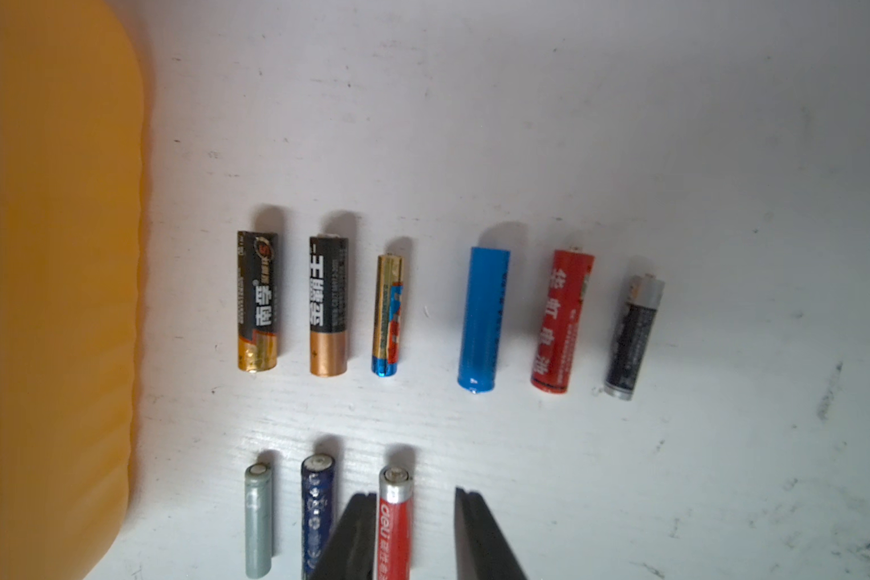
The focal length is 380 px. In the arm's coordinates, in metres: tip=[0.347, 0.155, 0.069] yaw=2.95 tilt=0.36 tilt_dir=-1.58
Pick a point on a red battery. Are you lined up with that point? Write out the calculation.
Red battery: at (394, 540)
Where the gripper would land: (420, 414)
Error right in the image ≈ -0.008 m
Error up in the image ≈ -0.043 m
Image right, in the arm's axes = (cos(yaw), sin(yaw)) = (cos(2.95), sin(2.95)) = (-0.982, 0.190)
Image up, in the arm's axes = (-sin(yaw), cos(yaw)) = (-0.190, -0.982)
Move = error right · image right + error up · image up = -0.008 · (-0.982, 0.190) + (-0.043) · (-0.190, -0.982) = (0.016, 0.041) m
New position = tip + move = (0.347, 0.155) + (0.016, 0.041) = (0.363, 0.196) m
Distance to move = √(0.016² + 0.041²) = 0.044 m
Lined up (within 0.02 m)? 0.044 ≥ 0.02, so no
